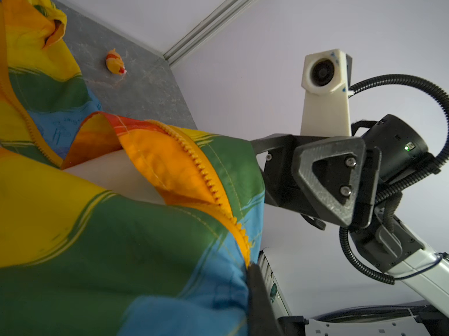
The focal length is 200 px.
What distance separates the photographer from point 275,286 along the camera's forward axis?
65.4cm

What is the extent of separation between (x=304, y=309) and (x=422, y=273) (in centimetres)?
58.5

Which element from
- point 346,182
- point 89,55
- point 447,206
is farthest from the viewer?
point 447,206

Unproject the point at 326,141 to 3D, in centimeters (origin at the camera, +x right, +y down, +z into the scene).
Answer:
(6.1, -1.5, 11.1)

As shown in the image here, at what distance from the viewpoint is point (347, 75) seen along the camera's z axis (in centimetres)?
14.2

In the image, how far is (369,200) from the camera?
0.128 meters

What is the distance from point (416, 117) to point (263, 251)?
1.959ft

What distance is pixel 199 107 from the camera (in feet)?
2.284

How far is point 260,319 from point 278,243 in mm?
677

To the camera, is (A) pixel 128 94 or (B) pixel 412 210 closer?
(A) pixel 128 94

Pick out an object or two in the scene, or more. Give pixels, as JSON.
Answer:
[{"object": "orange zipper band", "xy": [209, 178]}]

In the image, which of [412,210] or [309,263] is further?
[309,263]

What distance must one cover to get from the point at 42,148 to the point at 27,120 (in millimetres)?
40

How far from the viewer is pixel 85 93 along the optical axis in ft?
1.110

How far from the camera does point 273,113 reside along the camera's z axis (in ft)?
2.025

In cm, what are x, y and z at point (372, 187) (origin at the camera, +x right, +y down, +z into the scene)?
(10.3, 1.3, 12.8)

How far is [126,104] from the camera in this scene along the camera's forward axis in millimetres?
427

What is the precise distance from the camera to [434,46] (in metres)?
0.457
